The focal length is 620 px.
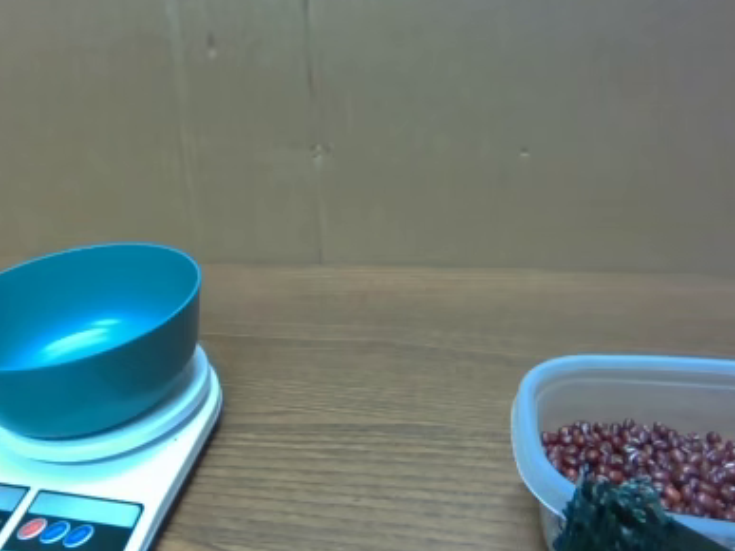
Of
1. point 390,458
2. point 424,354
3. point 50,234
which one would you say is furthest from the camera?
point 50,234

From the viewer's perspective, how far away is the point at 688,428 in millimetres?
339

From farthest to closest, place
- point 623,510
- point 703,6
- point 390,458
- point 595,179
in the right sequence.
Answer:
1. point 595,179
2. point 703,6
3. point 390,458
4. point 623,510

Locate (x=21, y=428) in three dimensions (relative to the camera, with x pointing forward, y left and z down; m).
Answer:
(0.316, 0.192, 0.085)

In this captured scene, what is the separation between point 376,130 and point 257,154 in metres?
0.124

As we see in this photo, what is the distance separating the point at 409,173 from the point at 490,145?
0.077m

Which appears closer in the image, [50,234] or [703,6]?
[703,6]

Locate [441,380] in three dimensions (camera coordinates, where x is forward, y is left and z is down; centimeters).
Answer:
(45.5, -5.1, 7.6)

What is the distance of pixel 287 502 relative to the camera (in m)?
0.346

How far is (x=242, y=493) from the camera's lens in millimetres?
352

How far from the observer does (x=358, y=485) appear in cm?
35.8

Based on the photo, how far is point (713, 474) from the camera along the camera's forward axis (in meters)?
0.304

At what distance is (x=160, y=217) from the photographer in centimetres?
66.5

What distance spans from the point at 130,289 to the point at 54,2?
0.355 meters

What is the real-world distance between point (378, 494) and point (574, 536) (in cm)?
26.9

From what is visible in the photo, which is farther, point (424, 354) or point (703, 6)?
point (703, 6)

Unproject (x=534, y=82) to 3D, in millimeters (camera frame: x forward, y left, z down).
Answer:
(559, -140, -165)

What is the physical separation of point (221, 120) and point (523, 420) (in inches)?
17.48

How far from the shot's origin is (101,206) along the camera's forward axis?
0.671 m

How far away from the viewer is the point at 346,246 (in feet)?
2.112

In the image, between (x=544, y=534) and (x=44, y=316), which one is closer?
(x=544, y=534)

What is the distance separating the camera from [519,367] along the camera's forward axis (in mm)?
469

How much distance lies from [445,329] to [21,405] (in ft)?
1.079
